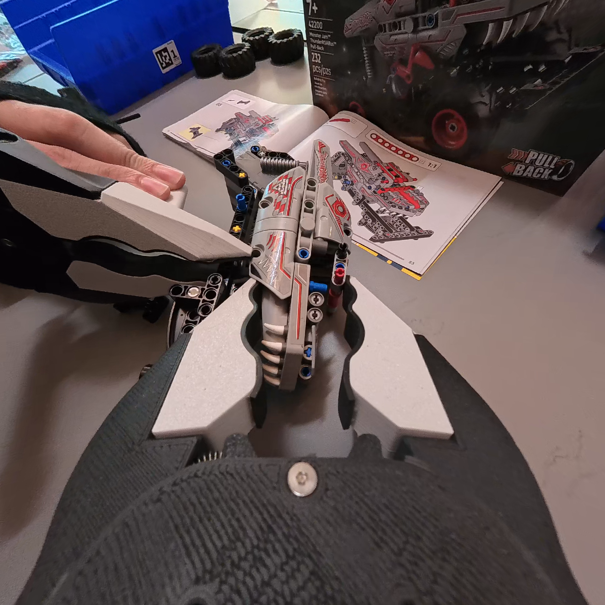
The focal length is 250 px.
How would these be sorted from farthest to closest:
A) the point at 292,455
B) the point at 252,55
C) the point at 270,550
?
the point at 252,55
the point at 292,455
the point at 270,550

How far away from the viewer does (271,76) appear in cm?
38.5

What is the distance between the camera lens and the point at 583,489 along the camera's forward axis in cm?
11.7

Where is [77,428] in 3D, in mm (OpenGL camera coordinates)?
(-149, -83, -168)

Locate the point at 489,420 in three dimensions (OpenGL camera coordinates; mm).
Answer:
(47, -30, -64)

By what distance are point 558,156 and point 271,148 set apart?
0.795 feet

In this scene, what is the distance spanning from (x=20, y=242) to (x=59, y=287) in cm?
3.3

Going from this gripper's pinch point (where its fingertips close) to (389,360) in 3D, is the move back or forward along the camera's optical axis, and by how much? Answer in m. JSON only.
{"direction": "back", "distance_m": 0.071}

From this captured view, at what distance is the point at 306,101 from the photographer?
0.333 meters

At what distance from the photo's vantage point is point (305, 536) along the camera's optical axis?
43 millimetres

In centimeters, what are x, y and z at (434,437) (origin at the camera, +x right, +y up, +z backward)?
(3.2, -3.3, -6.2)

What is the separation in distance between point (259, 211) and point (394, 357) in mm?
107

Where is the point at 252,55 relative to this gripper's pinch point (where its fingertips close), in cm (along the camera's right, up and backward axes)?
(-7.7, 36.8, -24.0)

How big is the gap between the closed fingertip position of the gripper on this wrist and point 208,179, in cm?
20.8

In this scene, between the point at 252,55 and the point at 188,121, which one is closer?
the point at 188,121

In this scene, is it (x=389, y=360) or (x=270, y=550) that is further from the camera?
(x=389, y=360)

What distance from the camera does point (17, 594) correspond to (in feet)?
0.429

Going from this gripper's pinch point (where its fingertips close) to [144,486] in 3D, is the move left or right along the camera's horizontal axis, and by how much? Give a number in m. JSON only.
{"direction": "left", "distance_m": 0.032}

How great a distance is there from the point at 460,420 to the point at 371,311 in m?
0.049

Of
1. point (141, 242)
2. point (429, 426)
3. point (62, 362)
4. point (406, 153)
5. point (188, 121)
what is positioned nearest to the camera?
point (429, 426)

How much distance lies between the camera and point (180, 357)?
0.082 m

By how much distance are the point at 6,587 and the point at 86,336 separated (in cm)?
14.2

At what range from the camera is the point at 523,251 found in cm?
18.0

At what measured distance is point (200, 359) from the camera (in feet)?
0.266

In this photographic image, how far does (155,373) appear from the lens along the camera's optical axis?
0.076 meters

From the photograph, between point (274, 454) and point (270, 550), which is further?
point (274, 454)

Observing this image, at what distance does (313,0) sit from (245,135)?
12.6 cm
